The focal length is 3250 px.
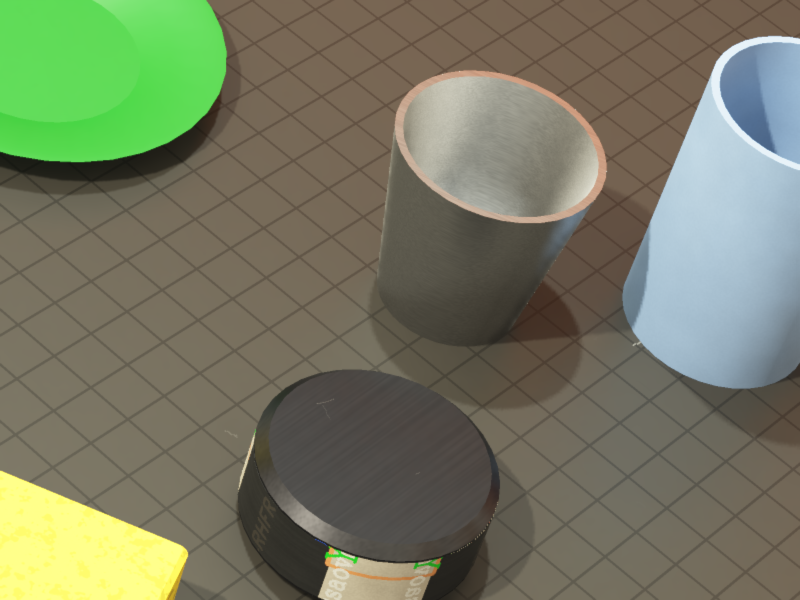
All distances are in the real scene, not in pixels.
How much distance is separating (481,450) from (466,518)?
0.106 ft

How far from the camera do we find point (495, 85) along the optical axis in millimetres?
1177

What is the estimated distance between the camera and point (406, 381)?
3.659ft

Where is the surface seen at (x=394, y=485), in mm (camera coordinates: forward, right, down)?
(1080, -2, 62)

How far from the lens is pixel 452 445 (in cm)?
109.9

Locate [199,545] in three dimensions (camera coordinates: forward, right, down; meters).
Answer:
(1.088, -0.067, 0.082)

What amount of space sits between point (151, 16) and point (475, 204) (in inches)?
6.01

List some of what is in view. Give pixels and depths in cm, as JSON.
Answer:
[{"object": "can", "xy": [367, 488], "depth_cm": 107.6}]

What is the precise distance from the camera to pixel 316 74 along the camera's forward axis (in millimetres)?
1270

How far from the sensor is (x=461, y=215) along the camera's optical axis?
3.692ft

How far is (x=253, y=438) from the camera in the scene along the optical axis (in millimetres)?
1090

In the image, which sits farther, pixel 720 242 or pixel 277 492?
pixel 720 242

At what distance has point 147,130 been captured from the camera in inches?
47.45

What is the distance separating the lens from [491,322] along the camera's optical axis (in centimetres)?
117.5

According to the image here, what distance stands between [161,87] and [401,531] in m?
0.24

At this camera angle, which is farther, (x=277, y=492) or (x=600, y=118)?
(x=600, y=118)

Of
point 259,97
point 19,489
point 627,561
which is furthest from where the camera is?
point 259,97

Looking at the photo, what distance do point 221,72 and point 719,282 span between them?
0.21 metres
